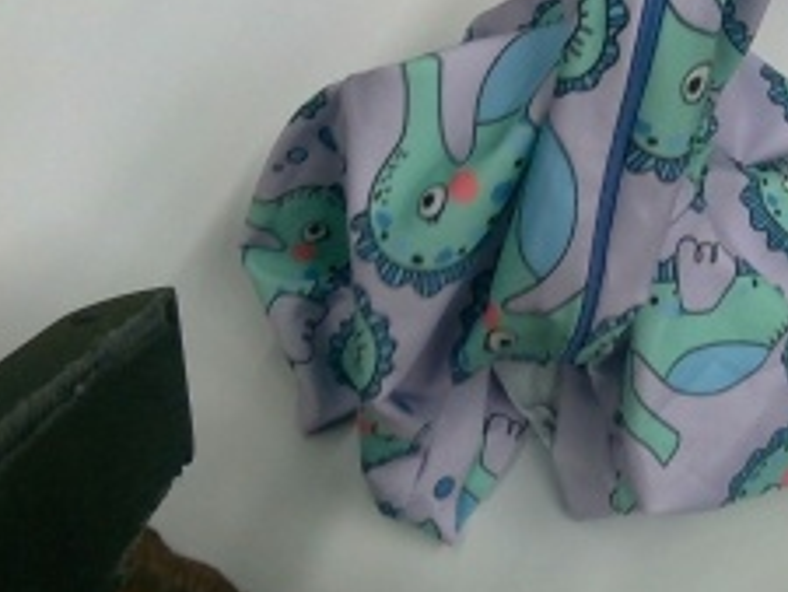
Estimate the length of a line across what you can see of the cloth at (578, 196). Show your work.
True span ≈ 17.1 cm
Opposite edges: (505, 2), (696, 510)
Span in pixels = √((696 - 505)² + (510 - 2)²) = 543 px
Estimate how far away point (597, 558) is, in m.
0.271
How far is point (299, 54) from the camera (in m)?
0.334
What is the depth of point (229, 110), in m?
0.322
